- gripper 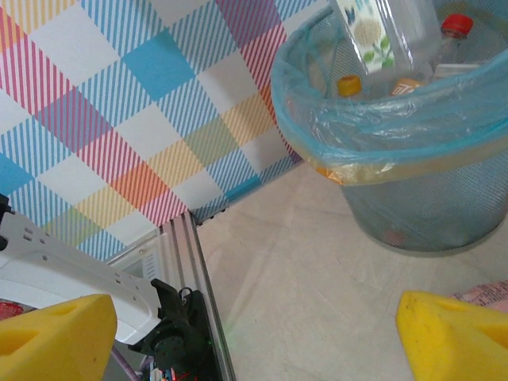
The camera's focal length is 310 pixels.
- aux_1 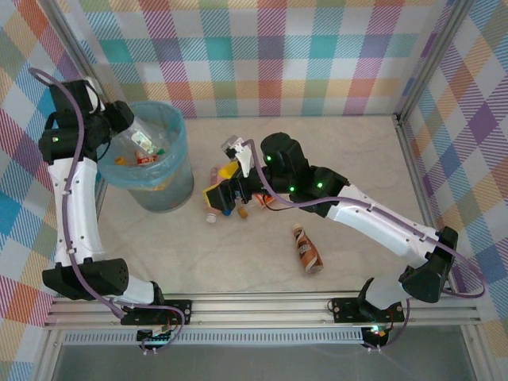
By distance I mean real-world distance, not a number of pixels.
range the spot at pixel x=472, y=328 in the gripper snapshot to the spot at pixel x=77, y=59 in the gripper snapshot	56 cm
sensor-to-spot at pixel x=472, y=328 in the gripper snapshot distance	7 cm
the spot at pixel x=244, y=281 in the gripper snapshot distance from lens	53 cm
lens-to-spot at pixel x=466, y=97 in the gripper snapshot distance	22 cm
